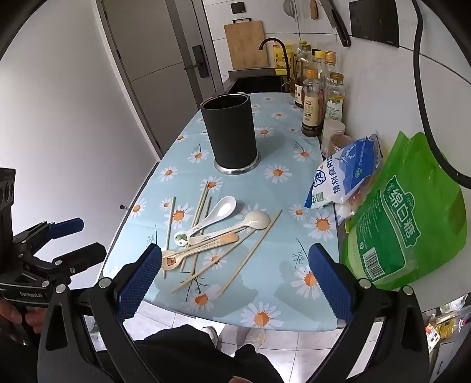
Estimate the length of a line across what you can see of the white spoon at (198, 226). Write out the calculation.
Real size ≈ 14.1 cm
Edges: (176, 244), (235, 199)
Size in pixels = √((235 - 176)² + (244 - 199)²) = 74 px
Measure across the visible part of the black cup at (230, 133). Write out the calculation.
Real size ≈ 10.0 cm
Edges: (209, 137), (254, 130)
Size in pixels = √((254 - 209)² + (137 - 130)²) = 46 px
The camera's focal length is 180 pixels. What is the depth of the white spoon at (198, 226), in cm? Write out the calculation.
Distance from the camera = focal length · real size / size in pixels = 180 · 14.1 / 74 = 34.3 cm
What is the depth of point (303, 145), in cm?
45.9
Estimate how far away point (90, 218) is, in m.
1.153
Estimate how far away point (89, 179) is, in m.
1.130
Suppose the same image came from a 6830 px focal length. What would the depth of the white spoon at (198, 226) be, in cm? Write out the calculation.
Distance from the camera = focal length · real size / size in pixels = 6830 · 14.1 / 74 = 1301.4 cm
